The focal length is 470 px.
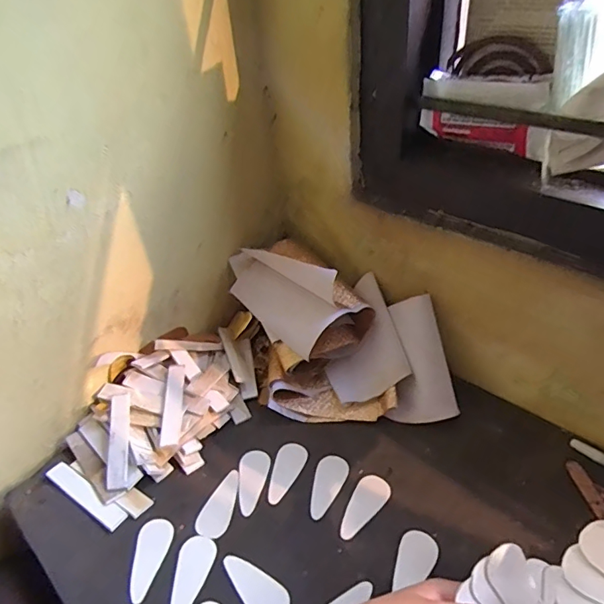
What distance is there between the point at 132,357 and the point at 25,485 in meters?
0.170

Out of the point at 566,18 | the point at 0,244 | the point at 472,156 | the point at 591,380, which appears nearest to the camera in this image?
the point at 566,18

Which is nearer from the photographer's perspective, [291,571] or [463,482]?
[291,571]

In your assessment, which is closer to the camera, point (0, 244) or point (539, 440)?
point (0, 244)

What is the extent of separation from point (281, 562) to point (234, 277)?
356 mm

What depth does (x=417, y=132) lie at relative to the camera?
1.664 ft

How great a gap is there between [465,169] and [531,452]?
31.3cm

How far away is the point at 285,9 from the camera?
1.734ft

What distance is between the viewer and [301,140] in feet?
1.971

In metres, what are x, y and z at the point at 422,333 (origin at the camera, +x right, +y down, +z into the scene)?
(0.138, 0.036, 0.534)

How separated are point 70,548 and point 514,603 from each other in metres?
0.382

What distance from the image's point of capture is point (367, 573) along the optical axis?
1.333ft

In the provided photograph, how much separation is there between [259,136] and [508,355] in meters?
0.395

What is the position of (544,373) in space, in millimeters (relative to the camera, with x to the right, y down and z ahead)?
(256, 76, 496)

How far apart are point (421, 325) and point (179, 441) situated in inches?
11.69

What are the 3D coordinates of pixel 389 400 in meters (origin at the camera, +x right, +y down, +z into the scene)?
(0.098, 0.110, 0.525)

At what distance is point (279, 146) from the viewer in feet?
2.003

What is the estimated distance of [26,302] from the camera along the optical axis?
0.455m

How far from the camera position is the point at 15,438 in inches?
19.43

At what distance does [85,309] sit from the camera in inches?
19.79

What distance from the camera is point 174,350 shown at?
569mm

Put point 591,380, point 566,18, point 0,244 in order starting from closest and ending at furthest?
1. point 566,18
2. point 0,244
3. point 591,380

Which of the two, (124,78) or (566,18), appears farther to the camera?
(124,78)
